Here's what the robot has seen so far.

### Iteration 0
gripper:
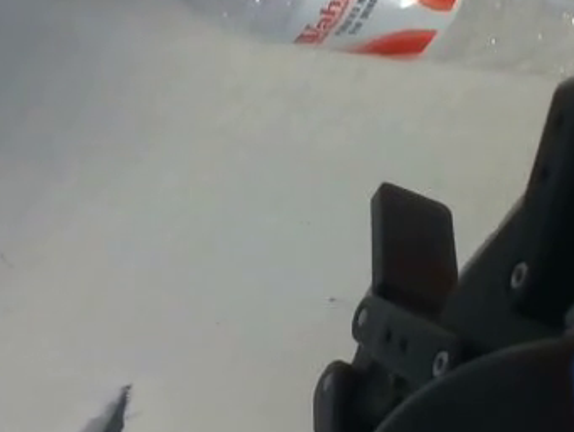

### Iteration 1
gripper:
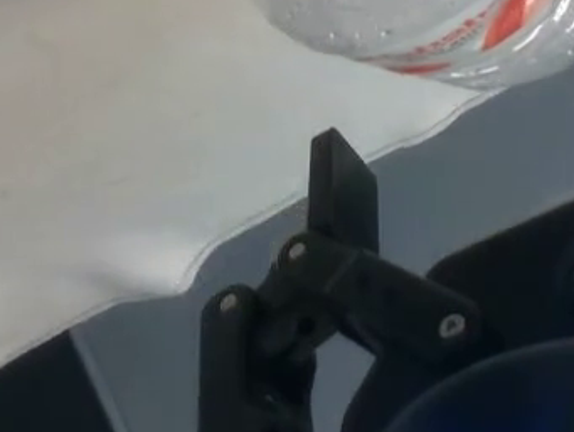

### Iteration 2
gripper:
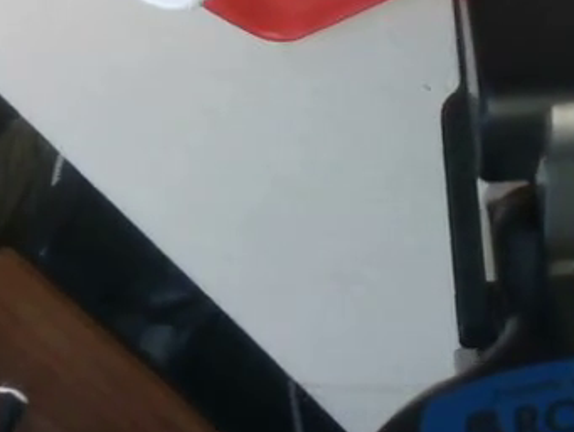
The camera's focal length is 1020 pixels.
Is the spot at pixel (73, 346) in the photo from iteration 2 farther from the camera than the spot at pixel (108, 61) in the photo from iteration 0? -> Yes
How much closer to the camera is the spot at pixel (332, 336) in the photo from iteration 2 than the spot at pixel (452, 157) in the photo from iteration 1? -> 43.8 centimeters
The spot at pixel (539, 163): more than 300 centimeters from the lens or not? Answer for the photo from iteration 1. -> No
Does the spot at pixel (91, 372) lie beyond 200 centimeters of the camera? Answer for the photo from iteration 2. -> No
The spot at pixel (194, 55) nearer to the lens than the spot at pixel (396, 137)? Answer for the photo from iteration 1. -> Yes
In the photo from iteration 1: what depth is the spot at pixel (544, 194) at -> 123.1 centimeters
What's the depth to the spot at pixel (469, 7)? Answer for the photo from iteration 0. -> 29.4 centimeters
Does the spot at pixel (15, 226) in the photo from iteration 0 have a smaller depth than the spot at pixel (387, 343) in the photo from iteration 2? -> Yes
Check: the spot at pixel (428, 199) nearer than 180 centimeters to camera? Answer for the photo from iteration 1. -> Yes
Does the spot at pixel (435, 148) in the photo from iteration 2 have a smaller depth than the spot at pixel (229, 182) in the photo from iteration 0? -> No
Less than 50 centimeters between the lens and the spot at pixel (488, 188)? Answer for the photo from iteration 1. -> No
